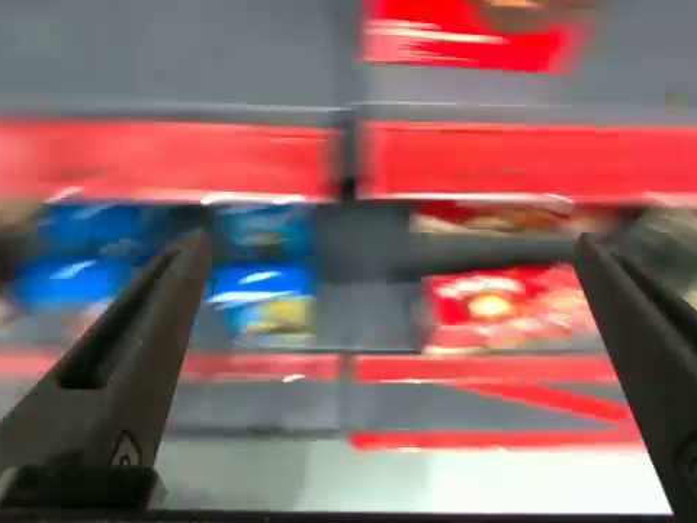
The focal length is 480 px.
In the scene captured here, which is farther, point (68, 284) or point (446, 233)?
point (446, 233)

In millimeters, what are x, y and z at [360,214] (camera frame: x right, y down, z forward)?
(19, -68, 687)

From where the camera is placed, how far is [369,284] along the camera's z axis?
0.644m

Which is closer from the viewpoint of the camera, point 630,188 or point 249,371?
point 630,188

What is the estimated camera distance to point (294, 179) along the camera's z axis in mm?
255

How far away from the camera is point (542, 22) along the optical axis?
233mm

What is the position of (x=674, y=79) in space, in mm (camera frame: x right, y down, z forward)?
(177, -99, 251)

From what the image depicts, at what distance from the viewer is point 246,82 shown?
0.244m

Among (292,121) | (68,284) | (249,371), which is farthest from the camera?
(249,371)

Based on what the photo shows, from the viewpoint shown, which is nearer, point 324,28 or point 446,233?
point 324,28

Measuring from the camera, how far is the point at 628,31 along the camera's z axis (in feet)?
0.876

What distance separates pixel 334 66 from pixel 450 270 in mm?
439

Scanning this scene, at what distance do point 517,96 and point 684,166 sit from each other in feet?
0.327

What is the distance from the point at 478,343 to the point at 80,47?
1.589 feet

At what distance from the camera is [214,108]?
236mm

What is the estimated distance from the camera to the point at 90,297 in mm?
502

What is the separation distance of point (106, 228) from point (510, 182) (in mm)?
425

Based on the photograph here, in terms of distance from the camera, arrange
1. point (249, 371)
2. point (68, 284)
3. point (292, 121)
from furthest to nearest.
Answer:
point (249, 371)
point (68, 284)
point (292, 121)

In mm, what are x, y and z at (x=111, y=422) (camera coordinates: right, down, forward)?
(-37, 25, 74)

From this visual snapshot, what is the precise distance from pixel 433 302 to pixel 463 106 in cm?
31.4

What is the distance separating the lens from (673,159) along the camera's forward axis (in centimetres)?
24.8

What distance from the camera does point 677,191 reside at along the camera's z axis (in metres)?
0.262
